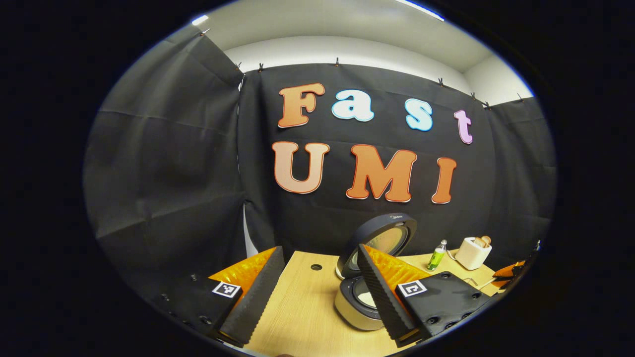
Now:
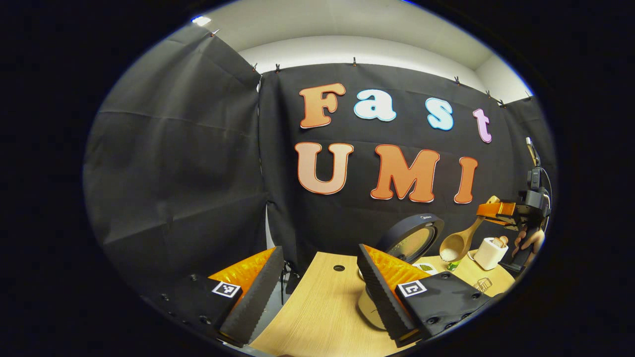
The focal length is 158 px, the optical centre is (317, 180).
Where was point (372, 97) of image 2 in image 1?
[351, 97]
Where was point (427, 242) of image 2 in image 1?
[401, 241]
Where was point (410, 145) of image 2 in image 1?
[387, 145]
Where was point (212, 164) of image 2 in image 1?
[190, 163]
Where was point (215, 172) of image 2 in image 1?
[193, 171]
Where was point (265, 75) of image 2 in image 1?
[248, 74]
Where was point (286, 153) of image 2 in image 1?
[263, 152]
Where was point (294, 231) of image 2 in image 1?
[272, 231]
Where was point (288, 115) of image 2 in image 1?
[267, 114]
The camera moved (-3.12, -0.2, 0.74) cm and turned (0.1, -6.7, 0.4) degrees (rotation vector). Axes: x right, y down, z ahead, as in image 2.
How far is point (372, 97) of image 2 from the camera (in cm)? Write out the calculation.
Match in image 1: (351, 97)
Lens distortion: too large to triangulate
Depth by eye ≈ 73.9 cm
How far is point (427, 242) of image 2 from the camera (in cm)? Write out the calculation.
Match in image 1: (401, 241)
Lens distortion: too large to triangulate
Depth by eye ≈ 36.8 cm
